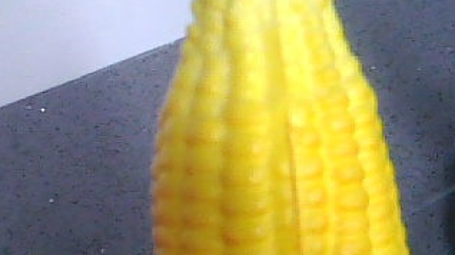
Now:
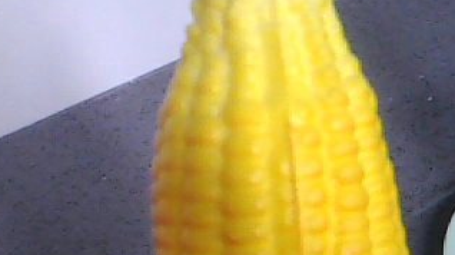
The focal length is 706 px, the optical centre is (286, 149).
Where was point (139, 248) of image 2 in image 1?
hidden
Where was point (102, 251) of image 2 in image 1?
[141, 196]
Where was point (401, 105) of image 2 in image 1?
[429, 75]
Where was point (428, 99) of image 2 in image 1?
out of view
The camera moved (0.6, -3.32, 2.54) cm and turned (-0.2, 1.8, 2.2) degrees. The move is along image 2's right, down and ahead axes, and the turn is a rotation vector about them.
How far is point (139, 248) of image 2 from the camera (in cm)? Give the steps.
Same point in image 1: hidden, so can't triangulate
Estimated depth ≈ 48.5 cm
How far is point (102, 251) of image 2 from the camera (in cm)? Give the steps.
Same point in image 1: (141, 196)
Lens distortion: small
Corrected for the turn = (141, 196) rotated by (0.2, -1.8, -2.2) degrees = (120, 200)
Parallax in y = 200 - 251 = -51 px
Pixels from centre = 200 - 149 = 51 px
Depth = (focal length * move down - pixels from centre * move ahead) / parallax = (706 * (-3.32) - 51 * 2.54) / (-51) = (-2343.92 - 129.54) / (-51) = -2473.46 / (-51) = 48.5 cm
